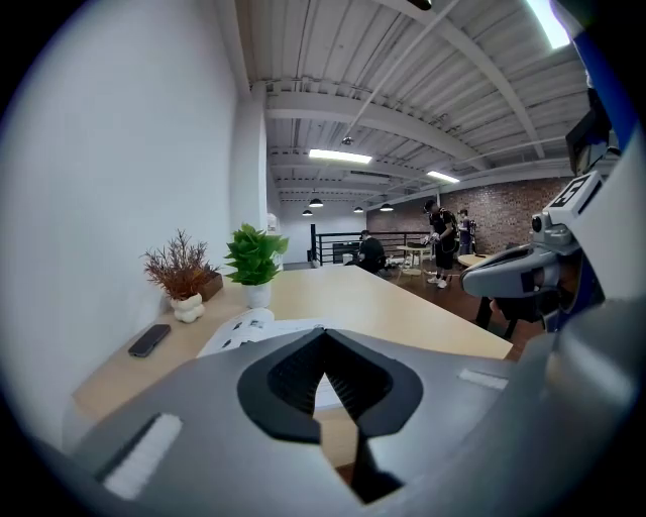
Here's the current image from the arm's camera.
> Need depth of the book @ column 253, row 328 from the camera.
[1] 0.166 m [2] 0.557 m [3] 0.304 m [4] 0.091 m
3
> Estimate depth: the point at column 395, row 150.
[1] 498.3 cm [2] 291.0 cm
2
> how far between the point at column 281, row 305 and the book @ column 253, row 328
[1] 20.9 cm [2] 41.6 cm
1
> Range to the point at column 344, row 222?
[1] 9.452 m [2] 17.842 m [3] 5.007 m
3
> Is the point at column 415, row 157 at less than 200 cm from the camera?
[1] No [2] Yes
1
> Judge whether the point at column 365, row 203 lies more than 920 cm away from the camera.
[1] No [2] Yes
1
